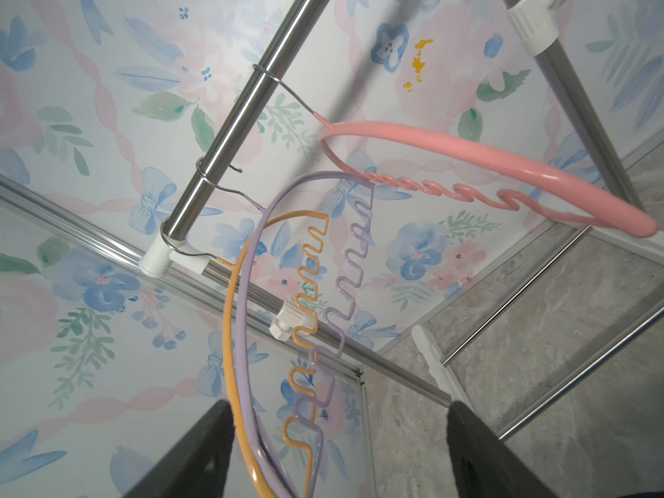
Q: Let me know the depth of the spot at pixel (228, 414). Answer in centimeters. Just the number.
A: 9.1
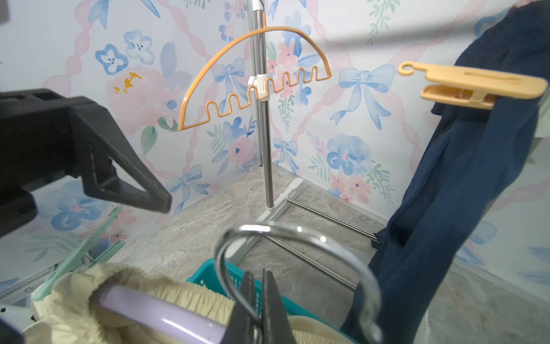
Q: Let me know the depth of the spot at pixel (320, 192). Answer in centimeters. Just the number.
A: 73.2
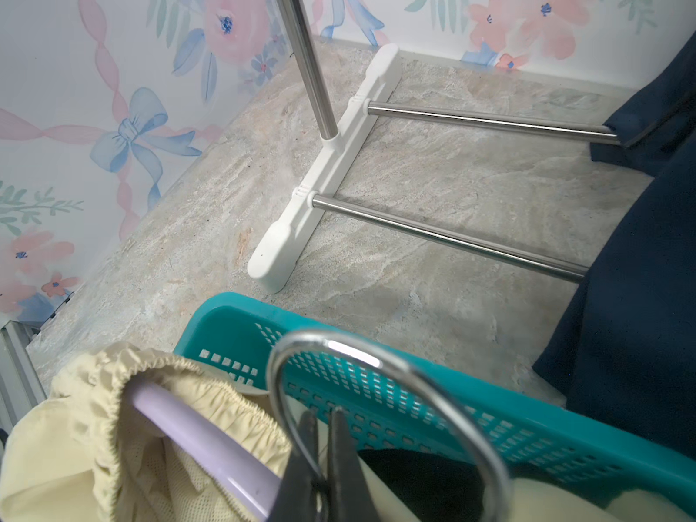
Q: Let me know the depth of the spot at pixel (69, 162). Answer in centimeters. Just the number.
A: 41.3
